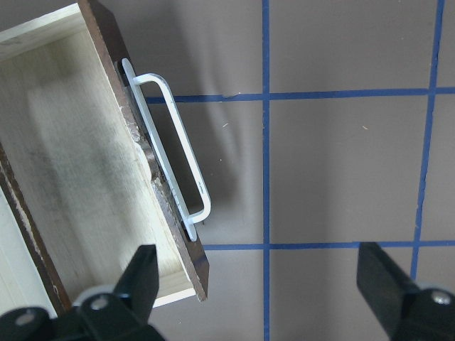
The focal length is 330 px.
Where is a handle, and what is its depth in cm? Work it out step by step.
Location: (136, 81)
Edge pixels: (145, 74), (200, 220)
Size in pixels = √((200 − 145)² + (220 − 74)²) = 156 px
True size ≈ 16.3 cm
Distance from the camera = focal length × true size ÷ size in pixels = 330 × 16.3 ÷ 156 = 34.5 cm
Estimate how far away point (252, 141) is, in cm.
49.8
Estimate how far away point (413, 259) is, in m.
0.532
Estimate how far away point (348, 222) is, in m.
0.521
